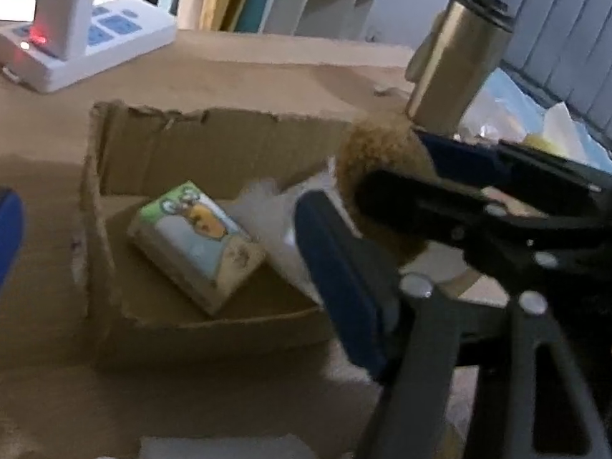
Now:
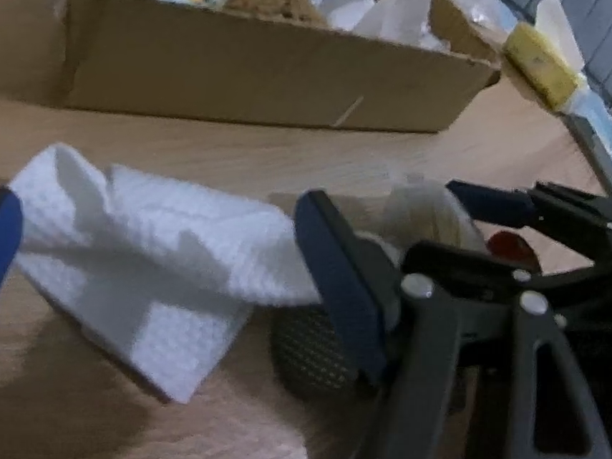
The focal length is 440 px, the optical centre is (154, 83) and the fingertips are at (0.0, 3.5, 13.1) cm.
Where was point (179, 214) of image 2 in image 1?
out of view
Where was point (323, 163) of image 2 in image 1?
[343, 377]
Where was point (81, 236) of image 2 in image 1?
out of view
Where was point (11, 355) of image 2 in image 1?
out of view
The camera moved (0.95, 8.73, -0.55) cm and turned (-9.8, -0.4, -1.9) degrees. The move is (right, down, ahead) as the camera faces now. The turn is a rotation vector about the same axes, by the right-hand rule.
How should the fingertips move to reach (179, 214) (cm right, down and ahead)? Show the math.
Match in image 1: out of view, so can't triangulate
Depth ≈ 12.9 cm
Right of the camera ≈ 0.7 cm
Down from the camera ≈ 4.0 cm
Offset = (right, down, depth) - fingertips = (0.7, 4.0, 12.9) - (0.0, 3.5, 13.1) = (0.7, 0.5, -0.2) cm
Would closing now pinch that exact spot? yes
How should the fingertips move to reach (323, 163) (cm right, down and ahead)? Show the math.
Match in image 1: (343, 377)
Lens distortion: too large to triangulate
Depth ≈ 21.2 cm
Right of the camera ≈ 8.7 cm
Down from the camera ≈ 4.1 cm
Offset = (right, down, depth) - fingertips = (8.7, 4.1, 21.2) - (0.0, 3.5, 13.1) = (8.7, 0.6, 8.1) cm
Would closing now pinch that exact spot? no
